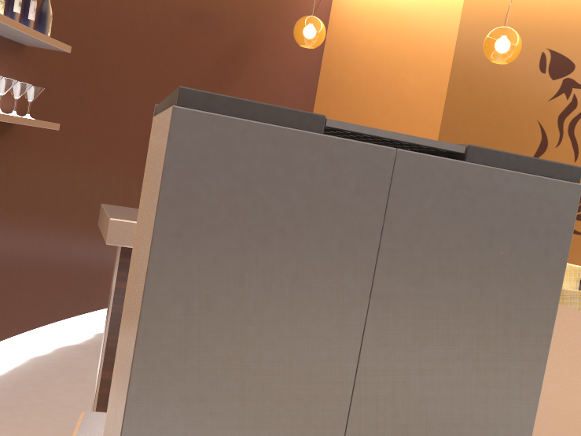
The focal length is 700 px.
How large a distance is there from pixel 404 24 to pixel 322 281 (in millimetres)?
7301

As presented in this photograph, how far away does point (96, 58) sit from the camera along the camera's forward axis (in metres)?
4.63

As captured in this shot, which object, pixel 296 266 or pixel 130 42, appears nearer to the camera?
pixel 296 266

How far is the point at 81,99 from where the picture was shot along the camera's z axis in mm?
4547

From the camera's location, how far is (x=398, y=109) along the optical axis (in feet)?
24.0

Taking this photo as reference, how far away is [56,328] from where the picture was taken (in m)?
4.96

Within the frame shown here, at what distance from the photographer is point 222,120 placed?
0.39 meters

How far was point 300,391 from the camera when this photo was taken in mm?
423

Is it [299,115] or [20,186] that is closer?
[299,115]

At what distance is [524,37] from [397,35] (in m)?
1.33

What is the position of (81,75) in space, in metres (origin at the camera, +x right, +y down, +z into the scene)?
(-1.33, -0.91, 4.50)

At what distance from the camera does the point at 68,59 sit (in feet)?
14.2

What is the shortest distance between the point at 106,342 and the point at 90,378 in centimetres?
149

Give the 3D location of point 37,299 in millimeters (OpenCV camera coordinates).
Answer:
(-1597, 514, 4481)

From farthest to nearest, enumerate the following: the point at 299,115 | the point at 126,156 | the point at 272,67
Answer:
the point at 272,67 > the point at 126,156 > the point at 299,115

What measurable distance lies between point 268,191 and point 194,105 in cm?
6

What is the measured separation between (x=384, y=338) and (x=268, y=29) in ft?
21.9

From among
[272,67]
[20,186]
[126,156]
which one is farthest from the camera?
[272,67]

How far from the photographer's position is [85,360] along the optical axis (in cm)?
437

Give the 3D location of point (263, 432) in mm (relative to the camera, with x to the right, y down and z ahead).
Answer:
(-16, 129, 420)

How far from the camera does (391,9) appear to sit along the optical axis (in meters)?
7.40

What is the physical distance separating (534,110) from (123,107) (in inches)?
152

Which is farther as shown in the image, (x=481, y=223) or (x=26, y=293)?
(x=26, y=293)
